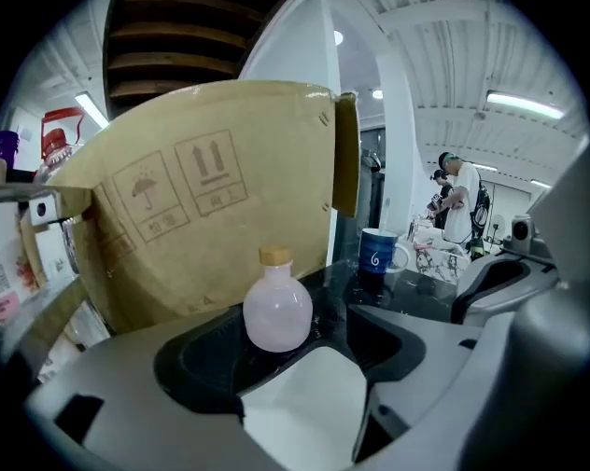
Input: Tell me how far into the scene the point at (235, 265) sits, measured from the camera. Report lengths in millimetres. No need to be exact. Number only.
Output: 163
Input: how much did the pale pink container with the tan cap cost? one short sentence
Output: i can't tell its price from a photo.
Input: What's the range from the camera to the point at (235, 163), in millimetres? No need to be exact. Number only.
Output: 118
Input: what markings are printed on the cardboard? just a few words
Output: an umbrella and upward arrows
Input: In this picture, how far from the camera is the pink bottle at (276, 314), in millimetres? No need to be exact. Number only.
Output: 117
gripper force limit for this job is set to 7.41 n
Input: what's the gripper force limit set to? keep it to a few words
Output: 7.41 n
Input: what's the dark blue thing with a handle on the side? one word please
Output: mug
